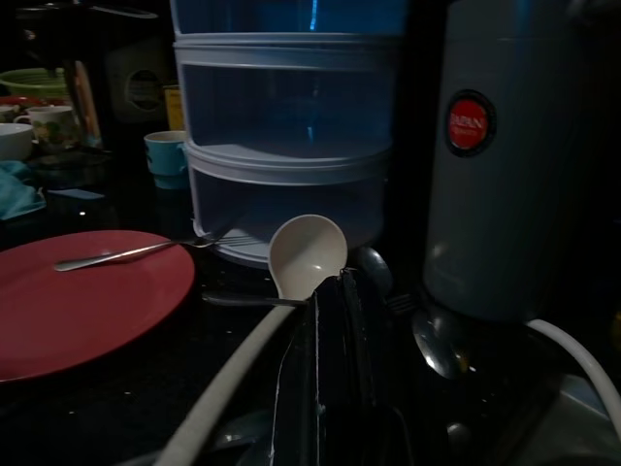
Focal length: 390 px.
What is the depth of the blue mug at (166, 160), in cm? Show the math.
Actual size ≈ 9.3 cm
Edges: (164, 131), (168, 188)
Size in pixels = √((168 − 164)² + (188 − 131)²) = 57 px
Depth = focal length × actual size / size in pixels = 390 × 9.3 / 57 = 63.6 cm
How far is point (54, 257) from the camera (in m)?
0.403
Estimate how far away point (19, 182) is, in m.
0.567
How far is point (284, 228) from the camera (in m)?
0.319
